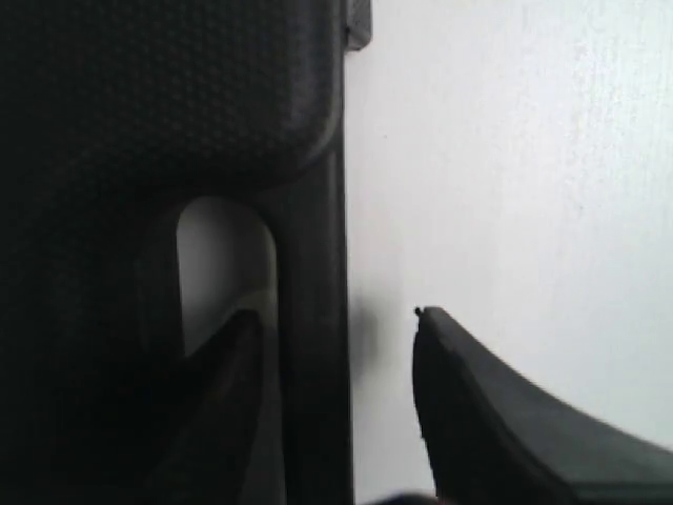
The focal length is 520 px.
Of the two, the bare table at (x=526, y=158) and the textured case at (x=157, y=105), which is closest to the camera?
textured case

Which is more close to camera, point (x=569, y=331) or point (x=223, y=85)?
point (x=223, y=85)

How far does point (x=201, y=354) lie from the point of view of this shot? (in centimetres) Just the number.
9.3

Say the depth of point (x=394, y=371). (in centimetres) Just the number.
14.3

